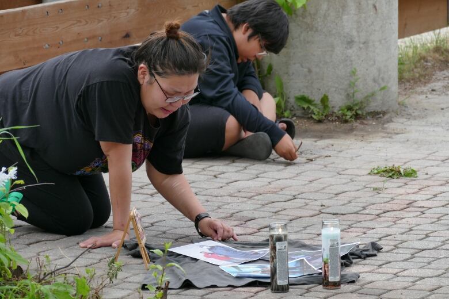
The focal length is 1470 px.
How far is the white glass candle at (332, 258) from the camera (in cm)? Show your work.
Opposite edges: (330, 219), (330, 289)
Physical size ≈ 28.3 cm
Size in pixels = 289 - 219 = 70 px
Distance from the camera = focal length · physical size / size in pixels = 1470 · 28.3 / 70 = 594.3 cm
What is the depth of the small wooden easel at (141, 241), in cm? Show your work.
Opposite edges: (134, 208), (116, 261)
Physical size ≈ 24.7 cm
Size in pixels = √((134 - 116)² + (261 - 208)²) = 56 px
Distance from the camera = focal length · physical size / size in pixels = 1470 · 24.7 / 56 = 648.4 cm
